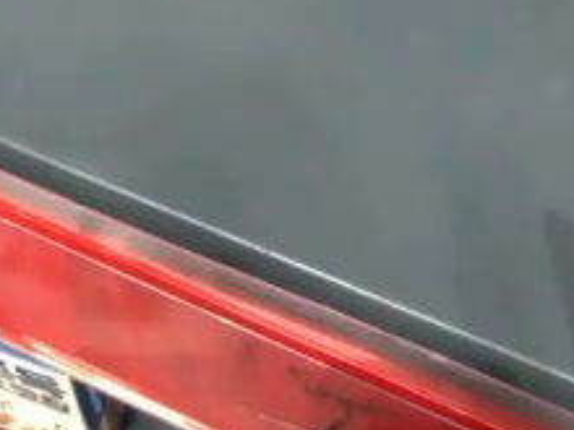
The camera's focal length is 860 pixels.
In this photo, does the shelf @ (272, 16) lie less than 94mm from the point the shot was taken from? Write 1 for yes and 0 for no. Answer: 0
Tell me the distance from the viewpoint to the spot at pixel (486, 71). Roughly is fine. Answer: 216mm
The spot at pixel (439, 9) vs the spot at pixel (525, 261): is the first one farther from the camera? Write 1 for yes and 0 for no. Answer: 1
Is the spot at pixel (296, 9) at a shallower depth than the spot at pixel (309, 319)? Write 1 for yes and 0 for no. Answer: 0
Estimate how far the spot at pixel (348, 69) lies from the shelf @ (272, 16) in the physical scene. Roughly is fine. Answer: 26mm
